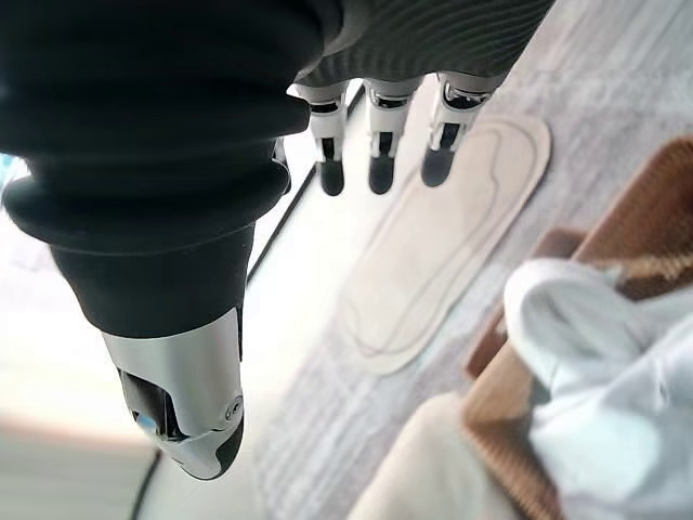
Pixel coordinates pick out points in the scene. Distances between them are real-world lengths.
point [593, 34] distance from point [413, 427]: 35.4 inches
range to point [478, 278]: 28.2 inches
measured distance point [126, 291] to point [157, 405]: 1.1 inches
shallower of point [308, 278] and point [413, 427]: point [413, 427]
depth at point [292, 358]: 46.8 inches
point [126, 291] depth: 2.1 inches
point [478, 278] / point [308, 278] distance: 29.0 inches
